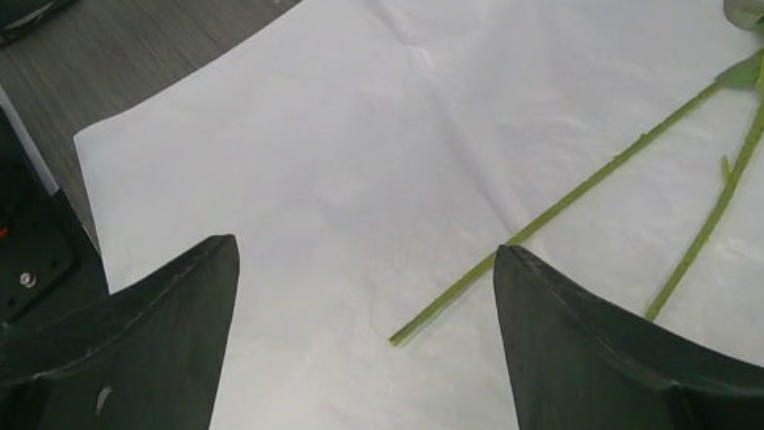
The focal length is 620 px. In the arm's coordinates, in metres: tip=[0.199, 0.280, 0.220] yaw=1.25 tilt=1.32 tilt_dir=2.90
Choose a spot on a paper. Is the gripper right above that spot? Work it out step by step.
Paper: pixel (400, 121)
Spot straight below the gripper: (480, 373)
Offset right in the image ≈ -0.039 m
Offset up in the image ≈ 0.156 m
Image right, in the arm's axes = (cos(yaw), sin(yaw)) = (cos(1.25), sin(1.25)) = (0.315, 0.949)
Image up, in the arm's axes = (-sin(yaw), cos(yaw)) = (-0.949, 0.315)
Move = offset right × image right + offset up × image up = -0.039 × (0.315, 0.949) + 0.156 × (-0.949, 0.315) = (-0.160, 0.012) m
Goal = tip + move = (0.199, 0.280) + (-0.160, 0.012) = (0.039, 0.292) m
Length of the move = √((-0.160)² + 0.012²) = 0.160 m
Lined up (within 0.02 m)? 0.160 ≥ 0.02, so no
